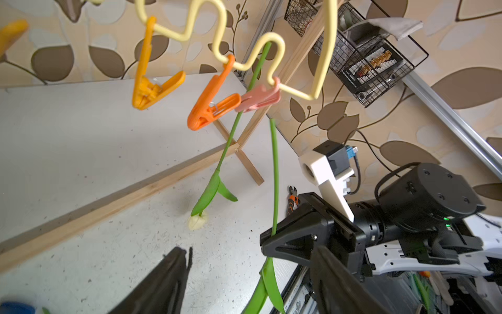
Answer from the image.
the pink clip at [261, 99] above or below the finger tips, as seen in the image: Above
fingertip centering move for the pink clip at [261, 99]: Right 0.01 meters; up 0.06 meters
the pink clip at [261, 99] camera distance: 0.17 meters
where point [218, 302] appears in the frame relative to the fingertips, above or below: Below
